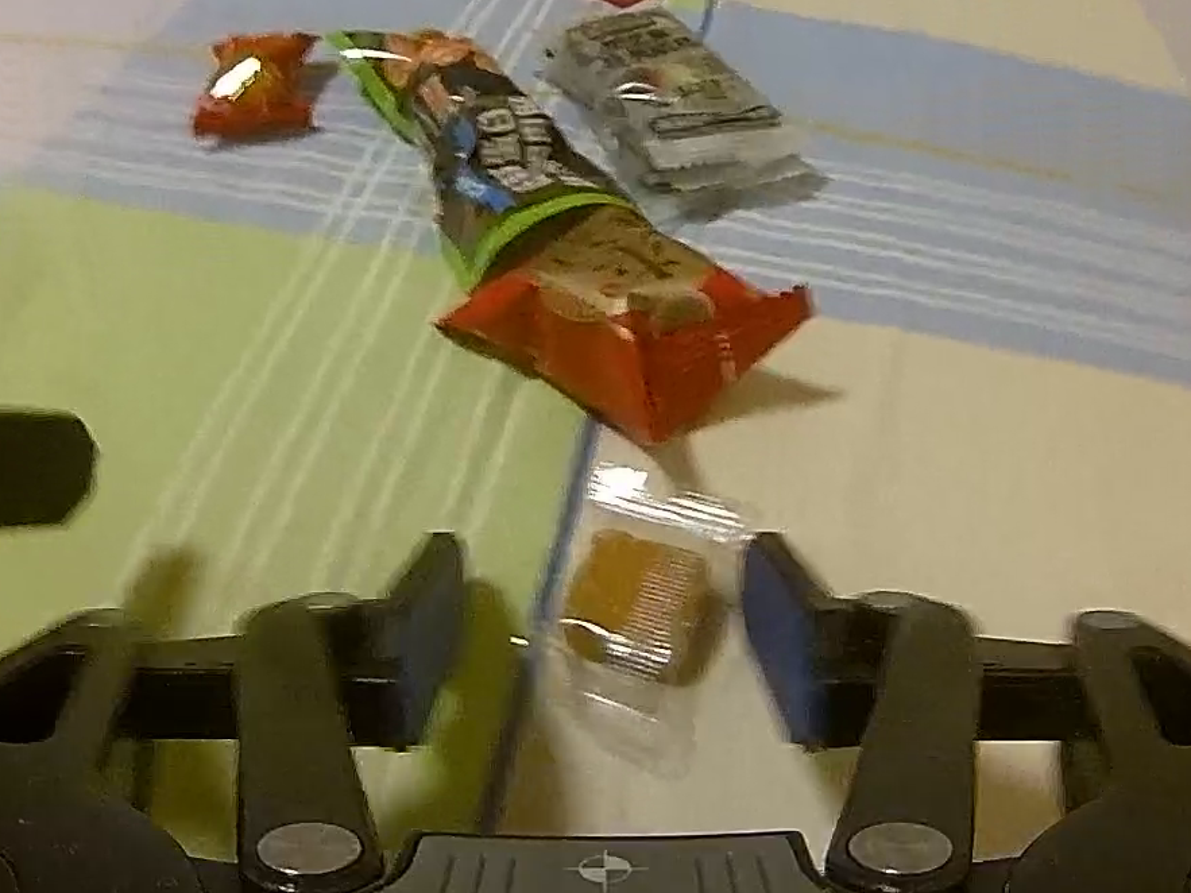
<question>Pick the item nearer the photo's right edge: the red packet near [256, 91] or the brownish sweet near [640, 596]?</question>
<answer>the brownish sweet</answer>
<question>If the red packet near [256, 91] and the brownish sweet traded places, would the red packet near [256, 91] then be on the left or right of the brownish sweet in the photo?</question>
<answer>right</answer>
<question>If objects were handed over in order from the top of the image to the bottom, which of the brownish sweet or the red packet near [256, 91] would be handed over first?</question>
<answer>the red packet</answer>
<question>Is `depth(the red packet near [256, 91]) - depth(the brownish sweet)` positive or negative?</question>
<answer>positive</answer>
